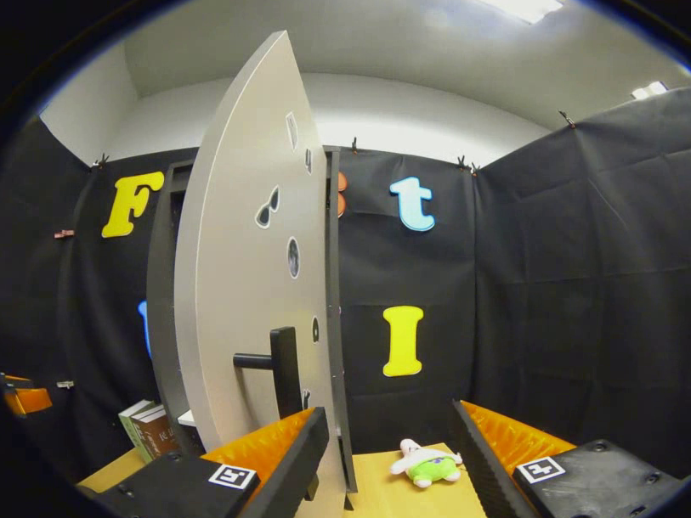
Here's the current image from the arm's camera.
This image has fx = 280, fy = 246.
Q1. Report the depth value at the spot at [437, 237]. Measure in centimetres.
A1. about 48.2 centimetres

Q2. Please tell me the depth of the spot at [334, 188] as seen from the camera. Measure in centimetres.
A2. about 21.5 centimetres

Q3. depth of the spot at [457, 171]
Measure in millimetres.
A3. about 537 millimetres

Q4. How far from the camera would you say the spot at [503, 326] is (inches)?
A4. about 15.4 inches

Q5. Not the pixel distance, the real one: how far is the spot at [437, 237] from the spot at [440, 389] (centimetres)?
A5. about 32.0 centimetres

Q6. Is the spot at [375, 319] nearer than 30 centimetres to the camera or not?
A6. no

